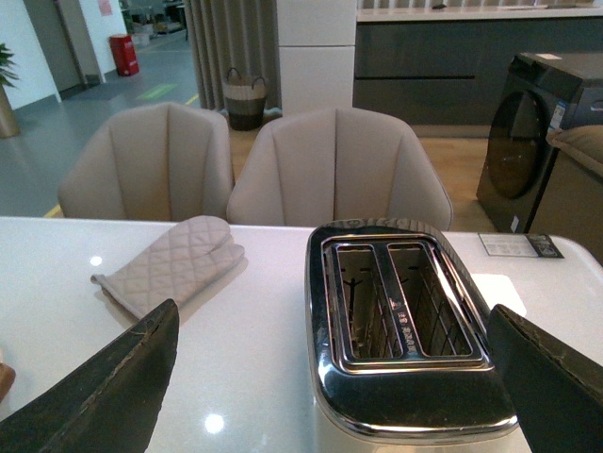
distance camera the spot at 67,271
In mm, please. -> The spot at 67,271 sits about 665 millimeters away.
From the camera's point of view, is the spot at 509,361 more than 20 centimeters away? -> no
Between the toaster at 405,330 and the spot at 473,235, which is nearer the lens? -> The toaster at 405,330 is nearer the lens.
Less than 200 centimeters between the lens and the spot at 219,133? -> yes
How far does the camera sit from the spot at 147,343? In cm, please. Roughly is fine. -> Estimated at 8 centimeters.
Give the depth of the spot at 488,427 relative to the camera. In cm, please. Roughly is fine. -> 23 centimeters or so.
